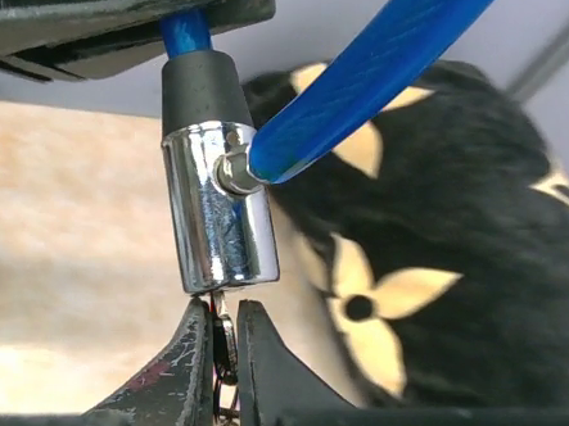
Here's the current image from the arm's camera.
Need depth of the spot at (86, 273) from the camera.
around 52.4 cm
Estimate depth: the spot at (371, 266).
around 52.0 cm
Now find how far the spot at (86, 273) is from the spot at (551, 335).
around 40.8 cm
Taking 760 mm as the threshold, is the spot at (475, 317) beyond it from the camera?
no
